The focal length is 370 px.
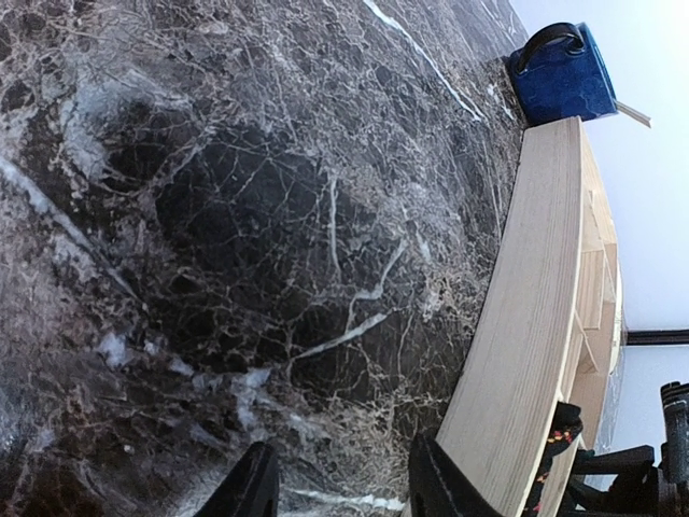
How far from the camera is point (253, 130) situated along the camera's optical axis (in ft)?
0.38

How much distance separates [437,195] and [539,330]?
8.7cm

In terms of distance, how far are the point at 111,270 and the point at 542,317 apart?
0.19 m

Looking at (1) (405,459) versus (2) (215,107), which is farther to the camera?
(1) (405,459)

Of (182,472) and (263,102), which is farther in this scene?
(263,102)

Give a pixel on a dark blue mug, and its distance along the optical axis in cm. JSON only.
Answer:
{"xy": [562, 73], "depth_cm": 23.7}

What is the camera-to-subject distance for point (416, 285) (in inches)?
6.34

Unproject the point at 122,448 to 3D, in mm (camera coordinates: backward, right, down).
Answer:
(-79, -58, 51)

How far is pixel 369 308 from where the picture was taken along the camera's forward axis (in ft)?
0.46

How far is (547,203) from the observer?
219mm

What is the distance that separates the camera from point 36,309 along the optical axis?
0.07 meters

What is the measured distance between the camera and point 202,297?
10.0 cm

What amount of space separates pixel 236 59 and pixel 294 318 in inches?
3.59

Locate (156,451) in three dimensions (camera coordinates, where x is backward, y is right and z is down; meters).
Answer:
(-0.085, -0.050, 0.053)

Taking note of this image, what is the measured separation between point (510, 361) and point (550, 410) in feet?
0.12

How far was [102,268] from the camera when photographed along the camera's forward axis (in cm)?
8.3

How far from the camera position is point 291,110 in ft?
0.41

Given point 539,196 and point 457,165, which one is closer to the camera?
point 457,165
